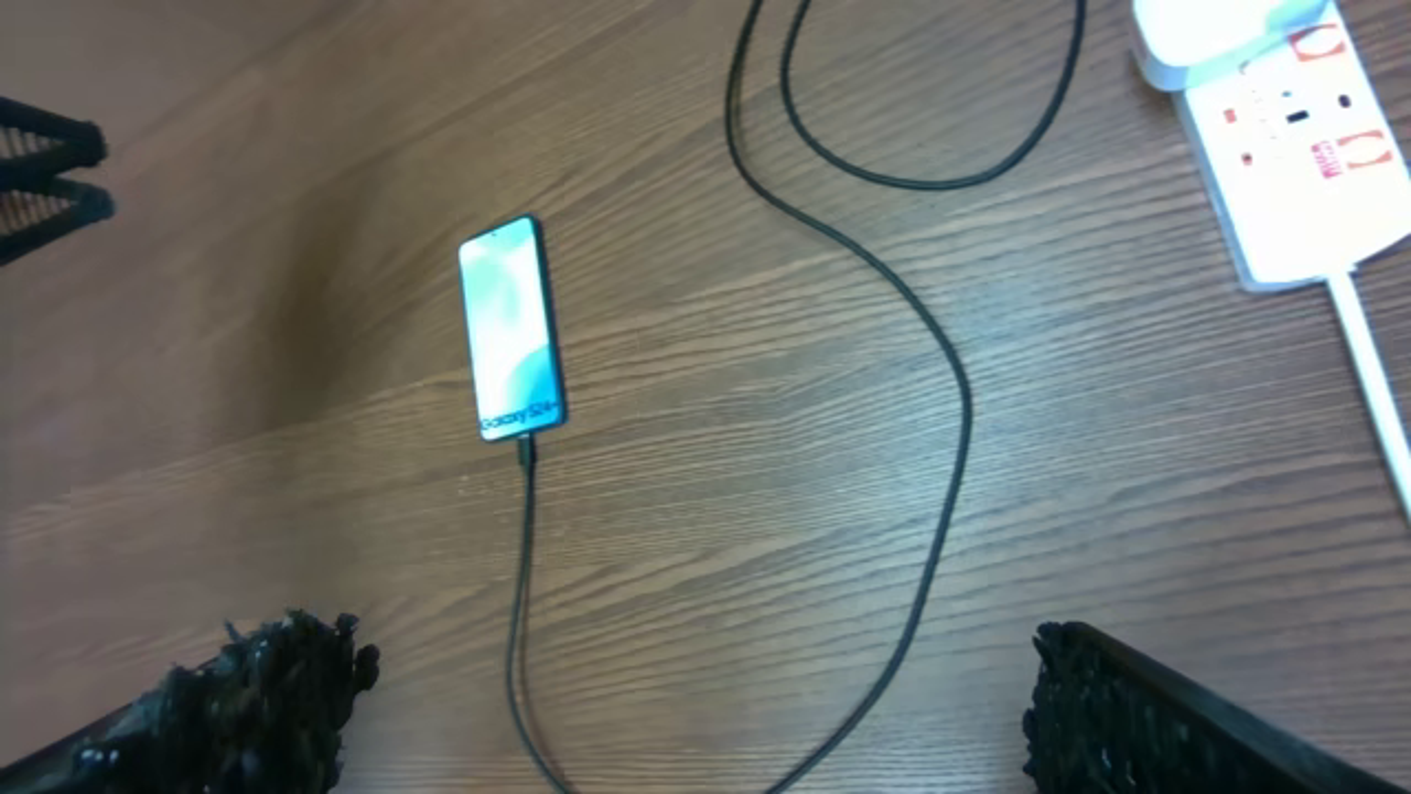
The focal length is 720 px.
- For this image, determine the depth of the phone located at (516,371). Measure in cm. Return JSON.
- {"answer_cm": 51.7}
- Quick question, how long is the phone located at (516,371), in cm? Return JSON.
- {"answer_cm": 15.5}
